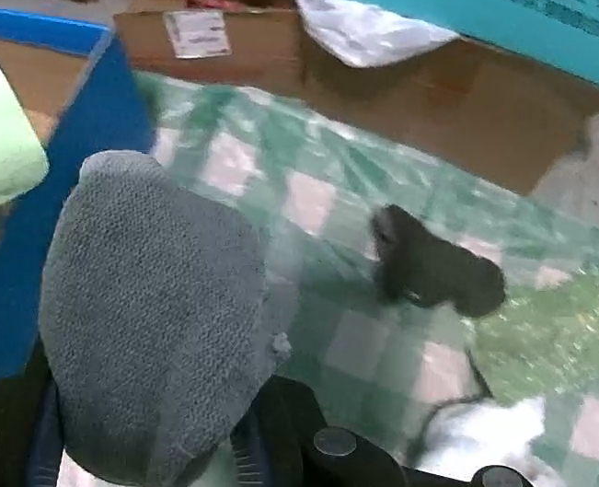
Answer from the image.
Distance between pixel 17,284 and pixel 408,484 please
(Unit: inches) Just the number. 8.6
Distance between pixel 74,350 and pixel 397,185 please
(Unit: inches) Just the number. 11.3
Distance between pixel 377,168 and pixel 153,381 please
(Unit: inches) Just the number. 11.2
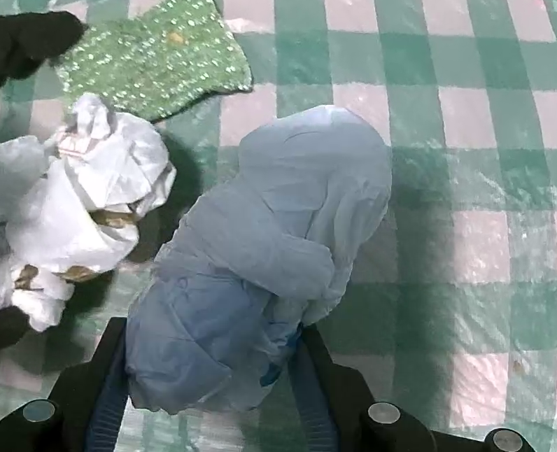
Distance between pixel 516,272 and pixel 342,433 please
(Unit: inches) Just the number. 6.3
Distance between pixel 117,341 and pixel 517,213 please
(Unit: inches) Just the number. 7.6
Distance between pixel 380,378 and pixel 113,126 please
(Unit: inches) Just the number. 6.4
